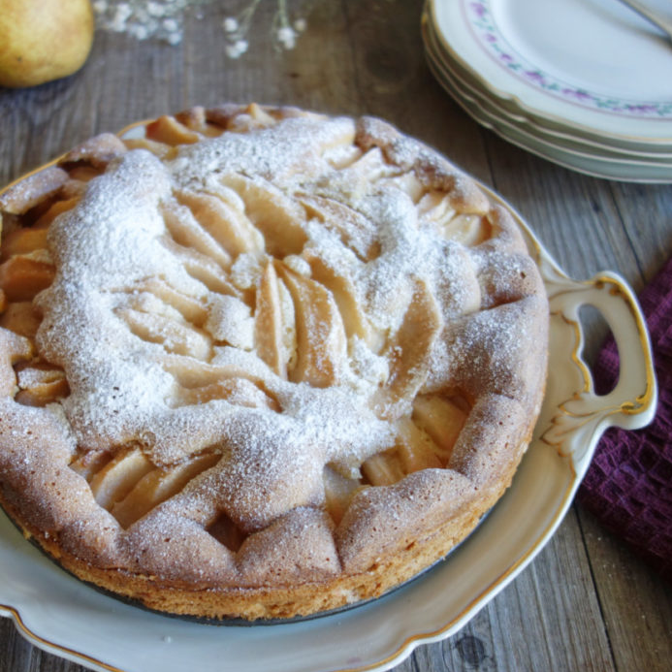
Roughly how far is the platter handle near [631, 367] from the round cake near [246, 357] in the actual scene? Tell me briefly. Just about 17.8 cm.
What is the depth value of the round cake near [246, 357]? Answer in a sentence. The camera is 50.0 cm from the round cake near [246, 357].
